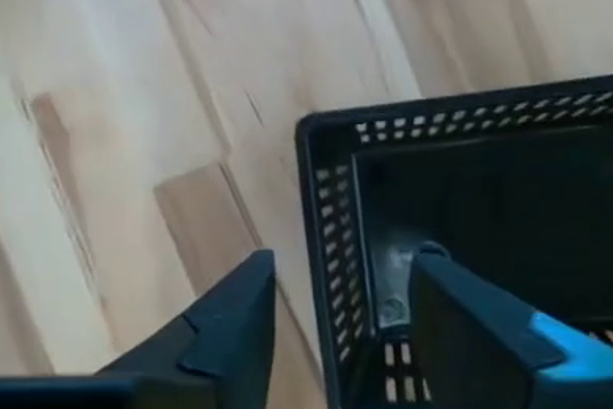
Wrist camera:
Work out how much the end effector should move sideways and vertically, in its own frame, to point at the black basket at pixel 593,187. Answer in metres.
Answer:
Right 0.112 m / down 0.021 m
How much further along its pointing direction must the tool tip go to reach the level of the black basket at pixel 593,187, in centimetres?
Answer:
10.2 cm
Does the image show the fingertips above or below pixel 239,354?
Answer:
Above
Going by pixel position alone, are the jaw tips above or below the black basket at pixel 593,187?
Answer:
Below
